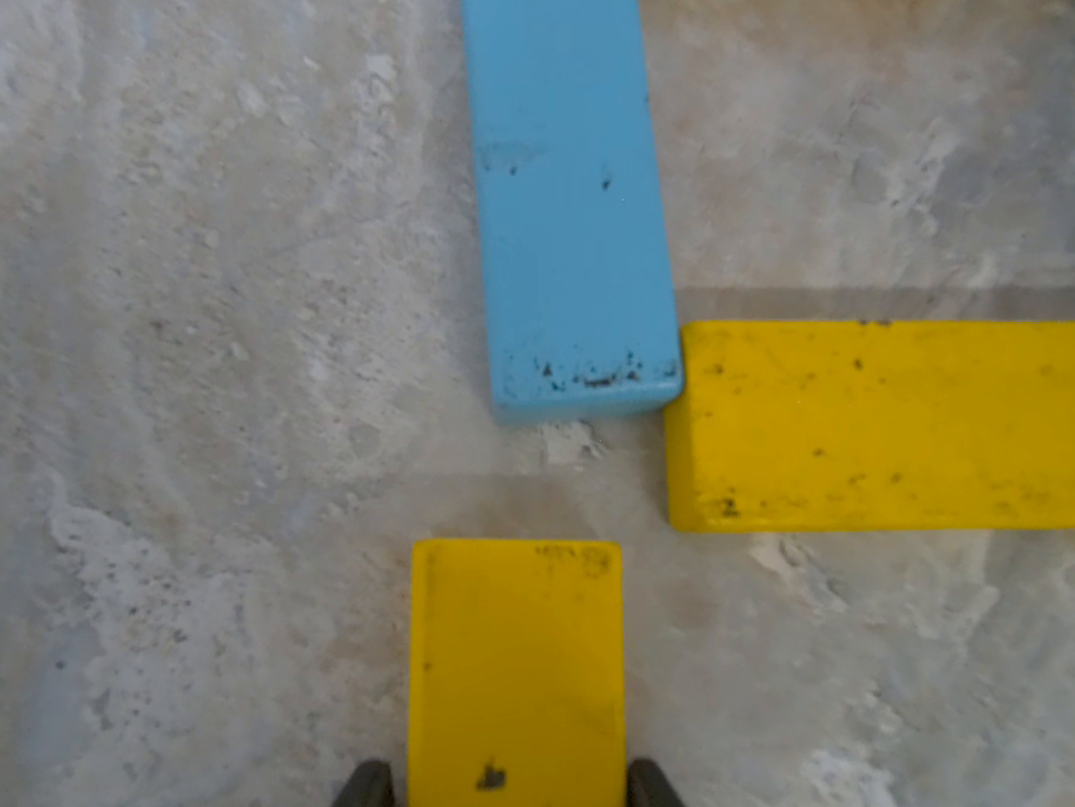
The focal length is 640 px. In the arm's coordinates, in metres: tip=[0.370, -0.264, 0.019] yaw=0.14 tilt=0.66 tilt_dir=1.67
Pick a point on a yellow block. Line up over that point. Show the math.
Yellow block: at (515, 650)
Spot straight below the gripper: (511, 784)
Gap right in the image ≈ 0.000 m
Gap up in the image ≈ 0.020 m
Image right, in the arm's axes = (cos(yaw), sin(yaw)) = (cos(0.14), sin(0.14)) = (0.990, 0.140)
Image up, in the arm's axes = (-sin(yaw), cos(yaw)) = (-0.140, 0.990)
Move = gap right · image right + gap up · image up = 0.000 · (0.990, 0.140) + 0.020 · (-0.140, 0.990) = (-0.003, 0.020) m
New position = tip + move = (0.370, -0.264) + (-0.003, 0.020) = (0.367, -0.244) m
Length of the move = √((-0.003)² + 0.020²) = 0.02022 m
Lined up before the move (within 0.02 m)? 0.02022 ≥ 0.02, so no
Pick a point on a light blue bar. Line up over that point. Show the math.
Light blue bar: at (564, 138)
Spot straight below the gripper: (511, 784)
Gap right in the image ≈ 0.008 m
Gap up in the image ≈ 0.091 m
Image right, in the arm's axes = (cos(yaw), sin(yaw)) = (cos(0.14), sin(0.14)) = (0.990, 0.140)
Image up, in the arm's axes = (-sin(yaw), cos(yaw)) = (-0.140, 0.990)
Move = gap right · image right + gap up · image up = 0.008 · (0.990, 0.140) + 0.091 · (-0.140, 0.990) = (-0.005, 0.091) m
New position = tip + move = (0.370, -0.264) + (-0.005, 0.091) = (0.365, -0.173) m
Length of the move = √((-0.005)² + 0.091²) = 0.091 m
Lined up before the move (within 0.02 m)? 0.091 ≥ 0.02, so no
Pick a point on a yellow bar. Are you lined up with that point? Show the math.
Yellow bar: at (974, 424)
Spot straight below the gripper: (511, 784)
Gap right in the image ≈ 0.068 m
Gap up in the image ≈ 0.049 m
Image right, in the arm's axes = (cos(yaw), sin(yaw)) = (cos(0.14), sin(0.14)) = (0.990, 0.140)
Image up, in the arm's axes = (-sin(yaw), cos(yaw)) = (-0.140, 0.990)
Move = gap right · image right + gap up · image up = 0.068 · (0.990, 0.140) + 0.049 · (-0.140, 0.990) = (0.060, 0.058) m
New position = tip + move = (0.370, -0.264) + (0.060, 0.058) = (0.430, -0.206) m
Length of the move = √(0.060² + 0.058²) = 0.083 m
Lined up (within 0.02 m)? 0.083 ≥ 0.02, so no
